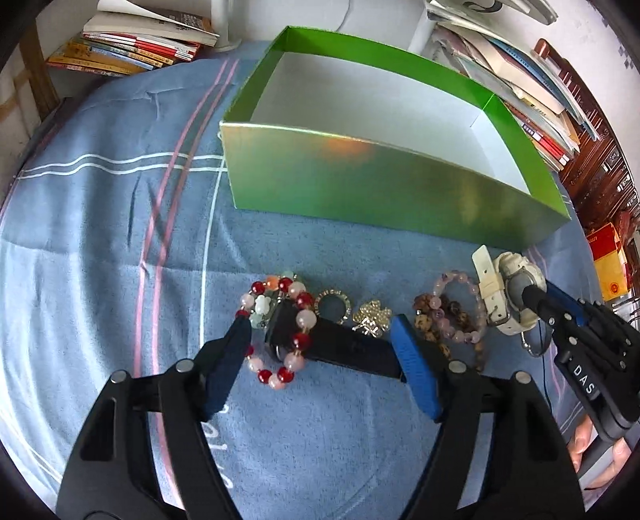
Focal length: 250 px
range to point (113, 243) (inches): 5
less depth (point (146, 206) vs point (311, 69)): point (146, 206)
greater camera distance (point (311, 81), point (185, 184)): point (311, 81)
closer to viewer point (285, 121) vs point (288, 393): point (288, 393)
Euclidean distance point (113, 243) to point (185, 184) (inches): 3
3D dist point (288, 393) to point (311, 69) (inches): 12
range point (311, 81) to point (285, 121) (inches): 3
